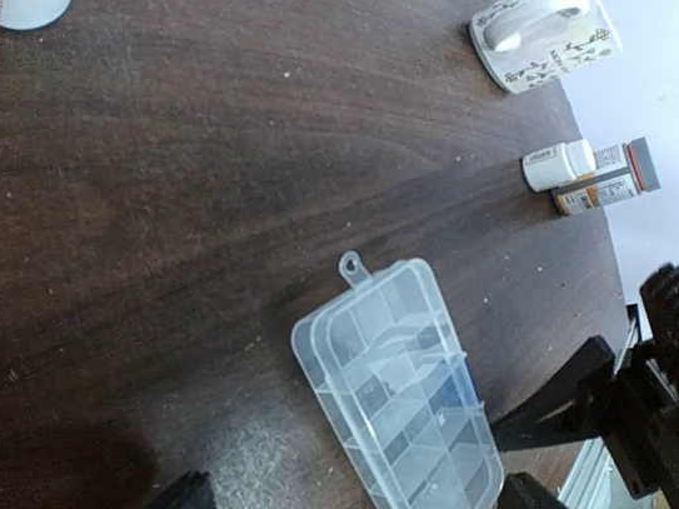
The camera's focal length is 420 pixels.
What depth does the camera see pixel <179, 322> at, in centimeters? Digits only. 11.9
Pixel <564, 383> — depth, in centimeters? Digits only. 17.7
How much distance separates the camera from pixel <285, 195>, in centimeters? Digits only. 15.6
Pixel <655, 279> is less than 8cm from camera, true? no
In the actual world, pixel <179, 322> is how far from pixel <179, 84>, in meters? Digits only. 0.083
